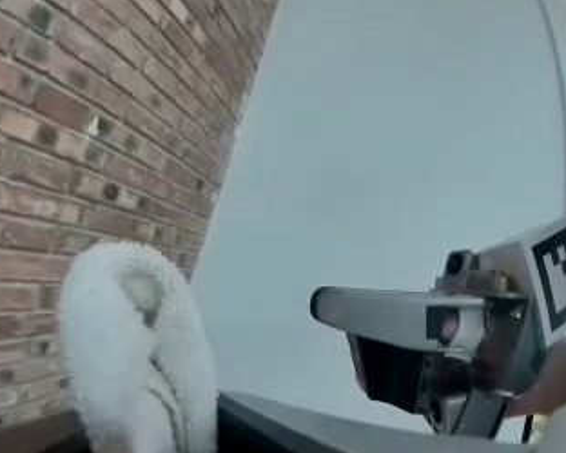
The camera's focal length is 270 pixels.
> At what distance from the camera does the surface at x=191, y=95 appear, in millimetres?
663
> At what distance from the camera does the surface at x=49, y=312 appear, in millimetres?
384
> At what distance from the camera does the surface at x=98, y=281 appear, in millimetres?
62
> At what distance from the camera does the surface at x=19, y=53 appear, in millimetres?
247
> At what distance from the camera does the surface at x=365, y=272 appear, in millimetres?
793
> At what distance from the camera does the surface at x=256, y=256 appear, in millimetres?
863
